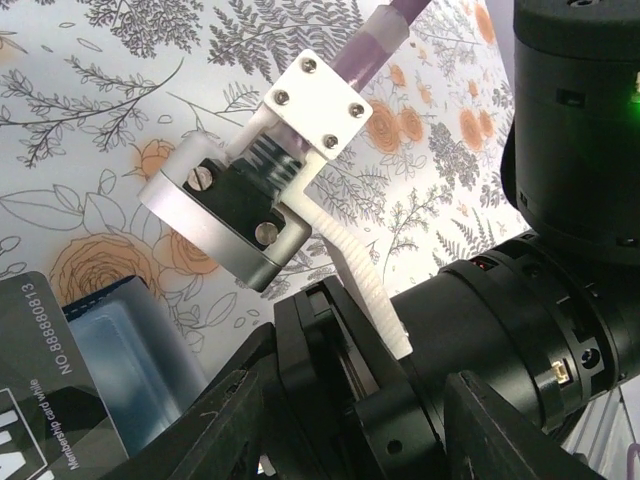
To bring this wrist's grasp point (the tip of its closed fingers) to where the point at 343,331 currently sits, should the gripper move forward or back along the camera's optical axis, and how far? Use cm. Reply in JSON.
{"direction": "forward", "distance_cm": 2.8}

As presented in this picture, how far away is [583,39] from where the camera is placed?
0.076 m

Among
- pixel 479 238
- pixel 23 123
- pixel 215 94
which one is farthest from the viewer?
pixel 479 238

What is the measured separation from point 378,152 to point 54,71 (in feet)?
0.640

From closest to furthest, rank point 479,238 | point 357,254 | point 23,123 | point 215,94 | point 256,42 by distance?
point 357,254 < point 23,123 < point 215,94 < point 256,42 < point 479,238

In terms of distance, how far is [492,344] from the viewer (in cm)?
11.1

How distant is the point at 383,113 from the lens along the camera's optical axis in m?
0.315

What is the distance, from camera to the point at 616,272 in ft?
0.375

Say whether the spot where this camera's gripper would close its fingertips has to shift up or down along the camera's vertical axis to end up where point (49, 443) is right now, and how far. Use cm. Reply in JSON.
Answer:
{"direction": "down", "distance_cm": 2.3}

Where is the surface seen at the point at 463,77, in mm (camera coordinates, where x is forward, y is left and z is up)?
(424, -144, 163)

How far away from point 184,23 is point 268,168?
148mm

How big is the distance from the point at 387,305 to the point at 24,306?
100 millimetres

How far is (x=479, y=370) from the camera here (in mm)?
108

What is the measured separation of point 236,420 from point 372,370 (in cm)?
3.2

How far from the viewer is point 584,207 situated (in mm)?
98

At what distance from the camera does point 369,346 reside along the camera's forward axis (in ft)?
0.350

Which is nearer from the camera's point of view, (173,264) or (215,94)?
(173,264)

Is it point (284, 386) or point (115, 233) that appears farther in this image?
point (115, 233)

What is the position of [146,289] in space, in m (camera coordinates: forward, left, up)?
(0.173, 0.067, -0.019)

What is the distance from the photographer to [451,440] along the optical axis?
0.089 meters

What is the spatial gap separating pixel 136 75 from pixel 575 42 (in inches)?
6.85

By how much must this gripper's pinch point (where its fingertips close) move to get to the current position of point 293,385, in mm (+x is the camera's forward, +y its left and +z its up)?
(11, 14, -1)

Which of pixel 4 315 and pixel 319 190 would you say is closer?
pixel 4 315

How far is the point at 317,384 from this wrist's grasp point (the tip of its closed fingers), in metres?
0.013

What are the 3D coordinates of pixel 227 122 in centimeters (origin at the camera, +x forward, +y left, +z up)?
(21.9, 4.6, 5.9)

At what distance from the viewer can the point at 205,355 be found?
18.9cm

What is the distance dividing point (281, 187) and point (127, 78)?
0.123 m
